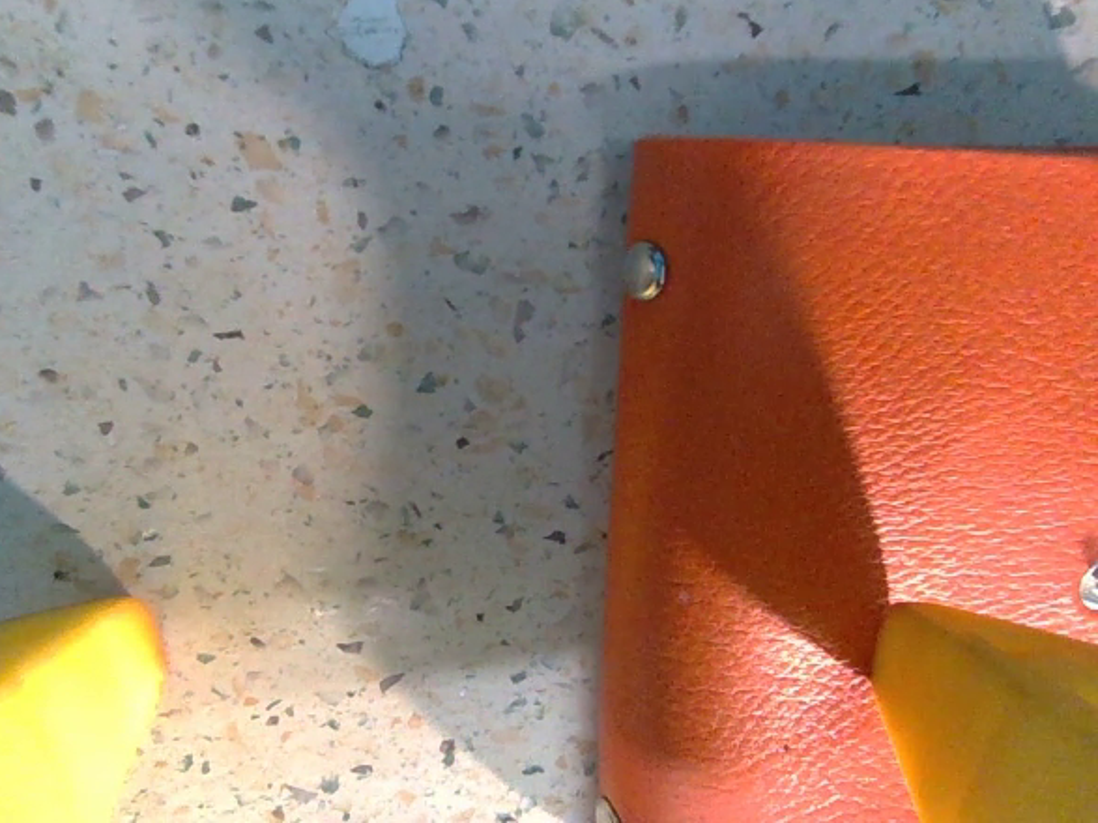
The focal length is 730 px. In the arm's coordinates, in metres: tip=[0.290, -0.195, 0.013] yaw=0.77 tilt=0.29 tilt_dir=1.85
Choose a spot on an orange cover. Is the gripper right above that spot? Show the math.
Orange cover: pixel (859, 412)
Where the gripper would land: (504, 619)
Error right in the picture ≈ 0.038 m
Error up in the picture ≈ 0.032 m
Picture right, in the arm's axes = (cos(yaw), sin(yaw)) = (cos(0.77), sin(0.77)) = (0.718, 0.696)
Picture up, in the arm's axes = (-sin(yaw), cos(yaw)) = (-0.696, 0.718)
Move = error right × picture right + error up × picture up = 0.038 × (0.718, 0.696) + 0.032 × (-0.696, 0.718) = (0.005, 0.049) m
Target = tip + move = (0.290, -0.195) + (0.005, 0.049) = (0.295, -0.146) m
Length of the move = √(0.005² + 0.049²) = 0.049 m
Lined up (within 0.02 m)? 0.049 ≥ 0.02, so no
